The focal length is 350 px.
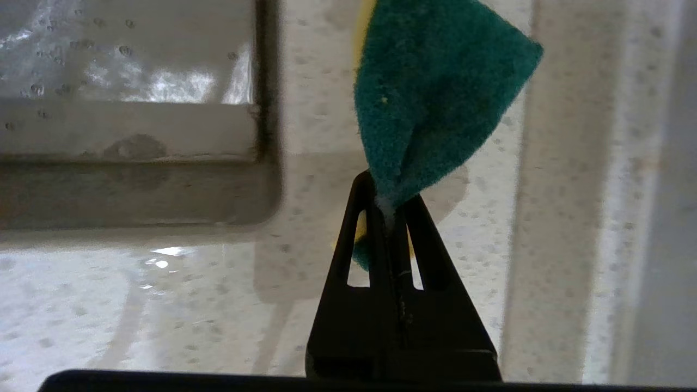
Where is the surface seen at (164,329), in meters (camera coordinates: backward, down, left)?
(-0.131, 0.049, 0.069)

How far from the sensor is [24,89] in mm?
287

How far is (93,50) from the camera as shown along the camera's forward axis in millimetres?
297

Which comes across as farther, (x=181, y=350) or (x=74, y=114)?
(x=74, y=114)

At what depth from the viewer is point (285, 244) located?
0.14m

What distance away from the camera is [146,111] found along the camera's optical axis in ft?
1.01

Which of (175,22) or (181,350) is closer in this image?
(181,350)

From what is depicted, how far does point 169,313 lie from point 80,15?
0.986 ft

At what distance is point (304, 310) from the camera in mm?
142

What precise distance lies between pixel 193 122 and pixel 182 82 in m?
0.04

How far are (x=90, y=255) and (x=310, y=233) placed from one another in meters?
0.08

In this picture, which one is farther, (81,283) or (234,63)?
(234,63)

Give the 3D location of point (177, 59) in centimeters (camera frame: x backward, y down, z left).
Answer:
(-31.1, -12.5, 15.2)

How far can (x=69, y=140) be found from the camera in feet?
0.97

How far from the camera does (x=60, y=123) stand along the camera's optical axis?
0.964 feet

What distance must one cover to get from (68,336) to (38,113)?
258 millimetres

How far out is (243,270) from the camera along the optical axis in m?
0.13
